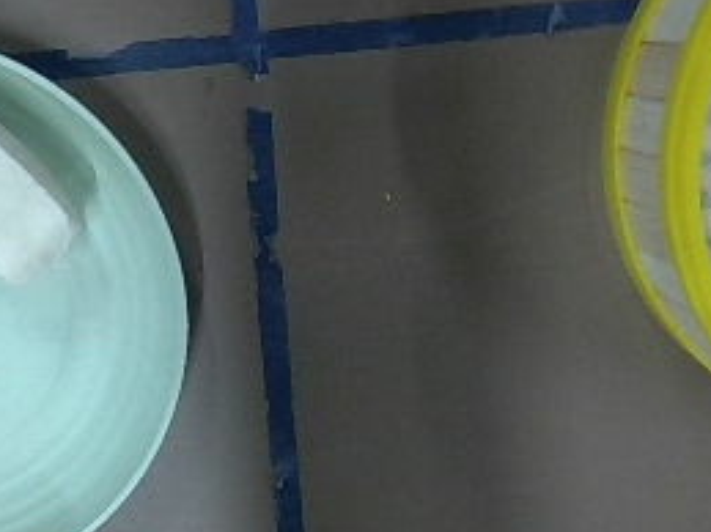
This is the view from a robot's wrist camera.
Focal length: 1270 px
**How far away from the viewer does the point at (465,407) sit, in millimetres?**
486 mm

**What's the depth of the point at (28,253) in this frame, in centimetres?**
40.5 cm

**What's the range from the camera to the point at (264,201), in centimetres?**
46.0 cm

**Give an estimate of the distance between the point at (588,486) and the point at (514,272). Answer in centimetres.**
8.9 cm

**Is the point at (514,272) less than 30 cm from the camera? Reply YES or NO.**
NO

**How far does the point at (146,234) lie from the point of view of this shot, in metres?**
0.433 m

